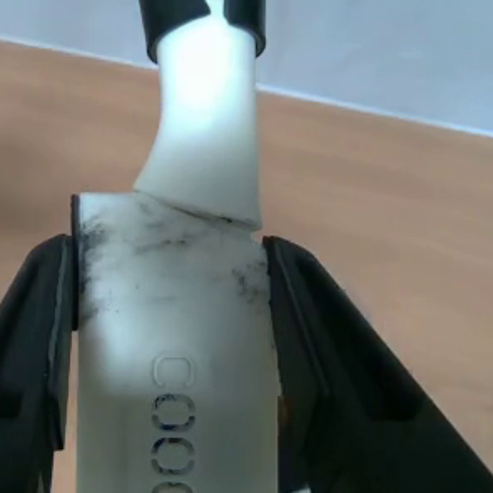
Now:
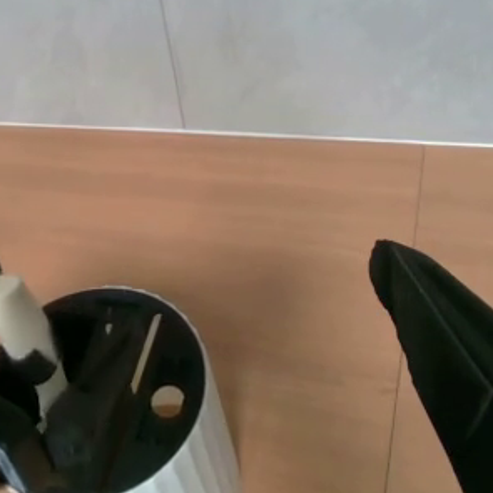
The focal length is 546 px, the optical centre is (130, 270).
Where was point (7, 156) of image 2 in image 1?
[66, 85]
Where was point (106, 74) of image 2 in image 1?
hidden
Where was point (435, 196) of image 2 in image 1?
out of view
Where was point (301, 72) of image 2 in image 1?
[426, 42]
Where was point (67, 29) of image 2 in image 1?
out of view
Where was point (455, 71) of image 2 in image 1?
out of view
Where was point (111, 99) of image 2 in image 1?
hidden
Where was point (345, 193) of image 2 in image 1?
[445, 183]
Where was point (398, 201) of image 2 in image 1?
out of view
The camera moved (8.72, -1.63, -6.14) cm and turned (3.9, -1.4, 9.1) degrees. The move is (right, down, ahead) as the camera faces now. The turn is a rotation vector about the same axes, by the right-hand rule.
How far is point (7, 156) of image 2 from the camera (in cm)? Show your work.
In image 1: (66, 85)
Lens distortion: small
With the camera's turn undone = (66, 85) rotated by (-3.9, 1.4, -9.1) degrees = (56, 137)
Parallax in x = 56 − 7 = 49 px
Pixels from centre = 56 − 130 = -74 px
Depth = (focal length × move right − pixels from centre × move ahead) / parallax = (546 × 8.72 − (-74) × (-6.14)) / 49 = (4761.12 − 454.36) / 49 = 4306.76 / 49 = 87.9 cm
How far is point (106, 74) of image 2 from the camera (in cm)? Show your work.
In image 1: hidden, so can't triangulate
Depth by eye ≈ 75.6 cm
